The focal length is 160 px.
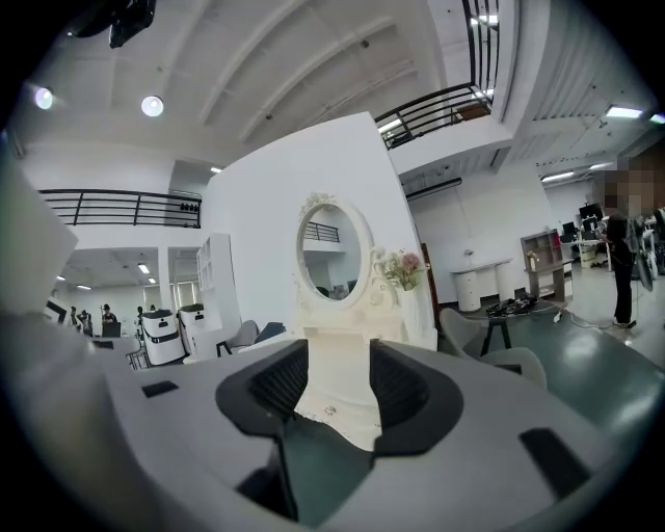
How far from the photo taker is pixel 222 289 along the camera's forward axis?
161.6 centimetres

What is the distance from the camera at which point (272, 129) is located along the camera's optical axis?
4.086 meters

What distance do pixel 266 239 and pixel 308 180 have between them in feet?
2.016

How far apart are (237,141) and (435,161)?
19.378 feet

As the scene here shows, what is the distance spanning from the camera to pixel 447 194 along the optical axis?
2.688 m

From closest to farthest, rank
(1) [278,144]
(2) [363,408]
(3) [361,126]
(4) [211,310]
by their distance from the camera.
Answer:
(2) [363,408] → (3) [361,126] → (1) [278,144] → (4) [211,310]

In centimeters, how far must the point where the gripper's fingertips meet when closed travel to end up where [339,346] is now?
69.1

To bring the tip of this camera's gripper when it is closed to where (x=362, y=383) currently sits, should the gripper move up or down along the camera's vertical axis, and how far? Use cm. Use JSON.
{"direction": "down", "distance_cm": 31.6}

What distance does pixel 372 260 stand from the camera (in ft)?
2.415

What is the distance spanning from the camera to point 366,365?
19.90 inches

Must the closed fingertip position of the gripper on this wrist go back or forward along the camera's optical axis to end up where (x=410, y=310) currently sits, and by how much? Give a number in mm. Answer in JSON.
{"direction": "forward", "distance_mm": 448}

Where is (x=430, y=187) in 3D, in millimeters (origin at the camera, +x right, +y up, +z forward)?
(1766, 1431, 2512)

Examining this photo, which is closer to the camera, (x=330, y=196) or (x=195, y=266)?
(x=330, y=196)

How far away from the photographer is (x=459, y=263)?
2625 mm

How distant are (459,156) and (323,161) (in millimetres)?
2304

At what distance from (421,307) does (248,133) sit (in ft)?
21.057

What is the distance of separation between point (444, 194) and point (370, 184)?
118.70 inches

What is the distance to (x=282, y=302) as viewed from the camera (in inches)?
47.16

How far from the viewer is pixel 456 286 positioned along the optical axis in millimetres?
2570

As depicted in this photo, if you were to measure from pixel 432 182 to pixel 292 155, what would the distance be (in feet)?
9.430

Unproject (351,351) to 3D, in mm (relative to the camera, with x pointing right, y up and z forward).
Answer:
(67, -381, 628)

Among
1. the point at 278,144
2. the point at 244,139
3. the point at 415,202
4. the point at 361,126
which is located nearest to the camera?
the point at 361,126

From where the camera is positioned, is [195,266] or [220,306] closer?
[220,306]

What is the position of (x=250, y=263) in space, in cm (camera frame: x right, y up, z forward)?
(-85.2, 0.6, 146.0)

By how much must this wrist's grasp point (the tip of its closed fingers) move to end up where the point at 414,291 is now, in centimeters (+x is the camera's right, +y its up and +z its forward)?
(30.8, -5.3, 46.0)

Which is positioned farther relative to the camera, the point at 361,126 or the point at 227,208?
the point at 227,208

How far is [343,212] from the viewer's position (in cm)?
85.9
